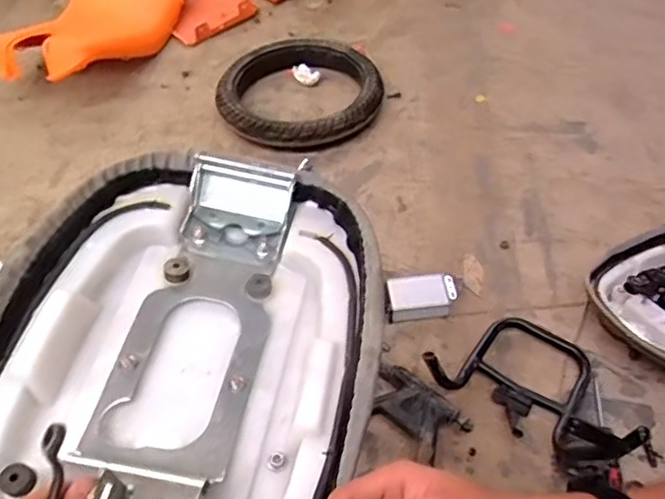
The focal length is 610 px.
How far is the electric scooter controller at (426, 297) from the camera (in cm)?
103.6
